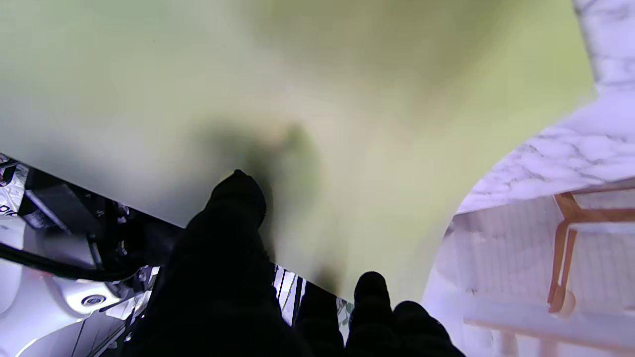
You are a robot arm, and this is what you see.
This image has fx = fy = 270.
From the viewpoint of this photo, point (518,58) is 0.158 m away.
A straight line from point (521,293) to point (145,227) would be 0.583 m long.
Point (523,308) appears at a camera distance of 0.464 m.
The real-world distance between point (489,317) and point (523,308) is approximately 0.059 m.
Seen from the camera, of point (489,317) and point (145,227) the further one is point (489,317).
The camera depth at point (535,42) is 0.152 m.
